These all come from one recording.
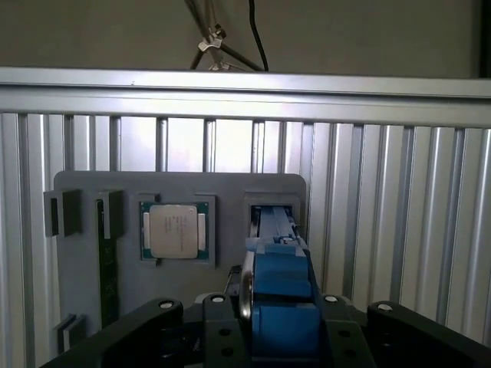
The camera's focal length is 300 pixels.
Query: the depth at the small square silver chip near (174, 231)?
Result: Maybe 23.0cm.
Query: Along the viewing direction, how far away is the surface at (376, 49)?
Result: Maybe 100.5cm.
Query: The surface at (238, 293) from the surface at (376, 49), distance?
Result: roughly 111.6cm
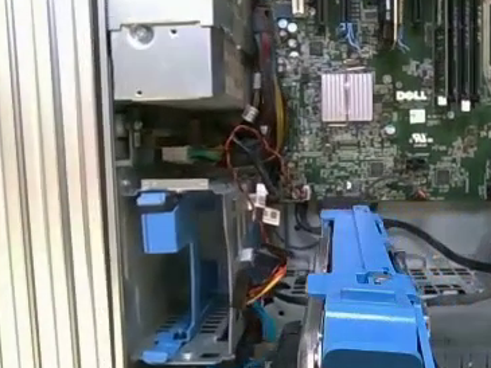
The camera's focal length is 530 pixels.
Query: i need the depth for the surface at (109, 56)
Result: 33.9cm.
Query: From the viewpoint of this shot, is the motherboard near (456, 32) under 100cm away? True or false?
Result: true
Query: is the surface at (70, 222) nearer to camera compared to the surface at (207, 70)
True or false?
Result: false
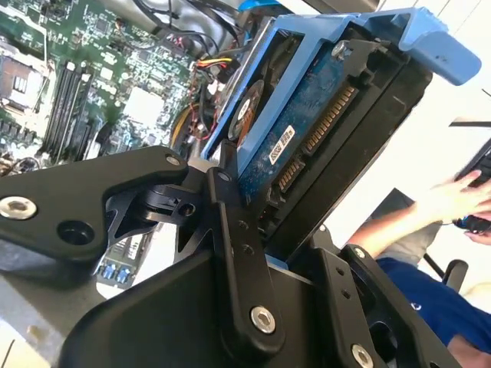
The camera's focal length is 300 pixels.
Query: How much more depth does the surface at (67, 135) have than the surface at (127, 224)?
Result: Roughly 35.3cm farther from the camera.
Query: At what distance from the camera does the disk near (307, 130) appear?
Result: 9.9cm or so.
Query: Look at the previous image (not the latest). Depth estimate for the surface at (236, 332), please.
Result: Estimated at 36.1cm.
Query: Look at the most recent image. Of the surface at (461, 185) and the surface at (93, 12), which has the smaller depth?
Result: The surface at (93, 12) sits closer.
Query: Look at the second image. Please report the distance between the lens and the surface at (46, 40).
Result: It's roughly 52.0cm from the lens.
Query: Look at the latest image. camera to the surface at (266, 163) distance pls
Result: It's 11.5cm away.
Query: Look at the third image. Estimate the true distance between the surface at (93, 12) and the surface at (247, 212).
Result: Looks like 40.8cm.
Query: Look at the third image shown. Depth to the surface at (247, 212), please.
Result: 9.6cm, roughly.
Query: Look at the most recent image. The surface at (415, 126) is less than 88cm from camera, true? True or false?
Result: true
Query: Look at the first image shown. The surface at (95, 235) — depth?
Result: Estimated at 22.1cm.
